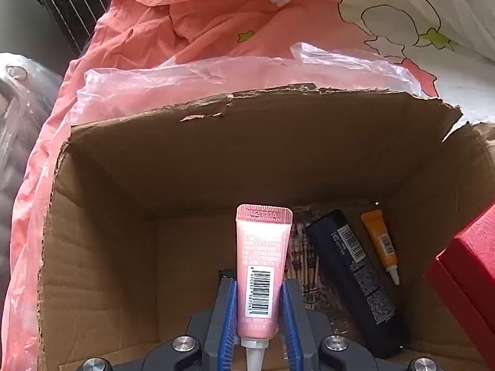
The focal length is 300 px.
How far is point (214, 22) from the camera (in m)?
0.352
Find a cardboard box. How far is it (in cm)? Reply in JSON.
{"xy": [147, 195], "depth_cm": 22.5}
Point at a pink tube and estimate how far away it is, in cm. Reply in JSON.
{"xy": [262, 225], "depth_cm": 12.6}
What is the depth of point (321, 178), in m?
0.231
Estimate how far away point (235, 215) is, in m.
0.274
